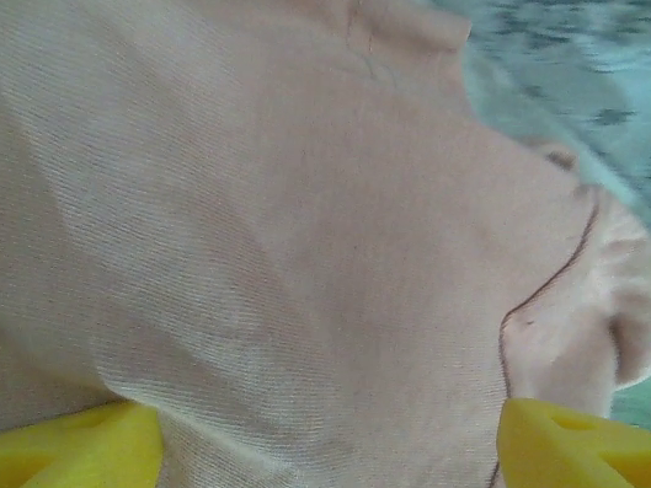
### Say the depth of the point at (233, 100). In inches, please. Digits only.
4.3

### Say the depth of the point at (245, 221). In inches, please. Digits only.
4.2

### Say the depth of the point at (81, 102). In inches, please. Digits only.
3.5

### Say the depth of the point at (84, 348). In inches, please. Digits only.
3.4

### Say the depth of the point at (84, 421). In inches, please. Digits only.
3.2

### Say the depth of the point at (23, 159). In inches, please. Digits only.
3.3

